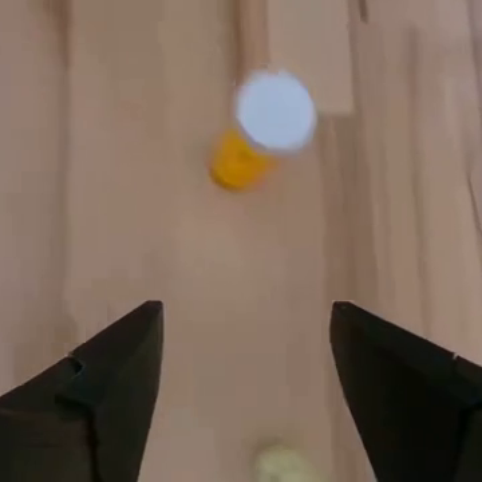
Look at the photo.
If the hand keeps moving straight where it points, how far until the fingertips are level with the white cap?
0.05 m forward.
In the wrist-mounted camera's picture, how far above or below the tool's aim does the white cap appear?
Move 0.05 m up.
